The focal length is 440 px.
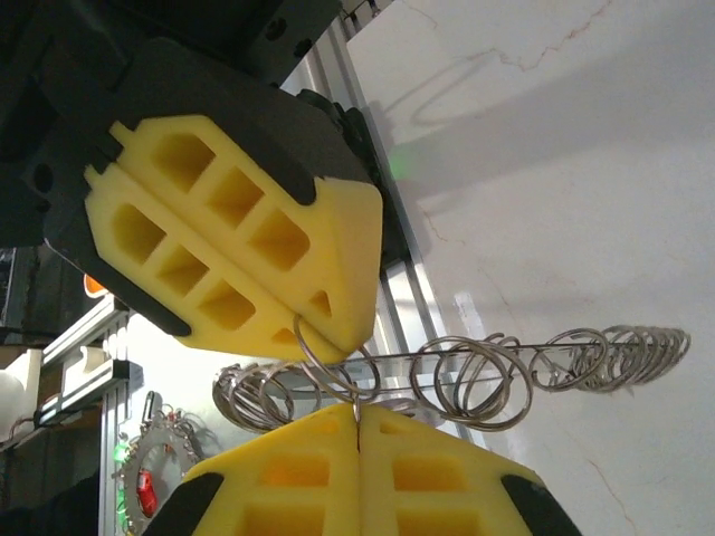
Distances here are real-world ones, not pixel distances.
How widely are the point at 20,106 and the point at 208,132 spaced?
0.133 ft

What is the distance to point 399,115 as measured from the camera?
461mm

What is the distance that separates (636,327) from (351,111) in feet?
1.171

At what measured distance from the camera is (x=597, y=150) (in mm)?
331

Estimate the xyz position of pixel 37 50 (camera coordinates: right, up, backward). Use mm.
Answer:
(-59, 40, -80)

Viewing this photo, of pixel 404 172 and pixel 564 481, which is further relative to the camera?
pixel 404 172

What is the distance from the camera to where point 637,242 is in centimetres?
29.9

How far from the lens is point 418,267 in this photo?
0.401 meters

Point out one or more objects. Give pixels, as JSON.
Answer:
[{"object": "keyring", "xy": [503, 374]}]

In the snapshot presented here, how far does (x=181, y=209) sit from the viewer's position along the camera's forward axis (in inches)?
3.37

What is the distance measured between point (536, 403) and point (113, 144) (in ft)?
1.030

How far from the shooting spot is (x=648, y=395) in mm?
275

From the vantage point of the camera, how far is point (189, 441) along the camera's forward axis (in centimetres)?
52.4

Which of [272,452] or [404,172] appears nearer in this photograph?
[272,452]

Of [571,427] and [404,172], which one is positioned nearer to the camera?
[571,427]

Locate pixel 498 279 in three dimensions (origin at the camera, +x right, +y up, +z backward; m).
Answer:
(0.115, -0.009, -0.352)

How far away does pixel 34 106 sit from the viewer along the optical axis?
0.086m

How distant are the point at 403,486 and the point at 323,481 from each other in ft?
0.044
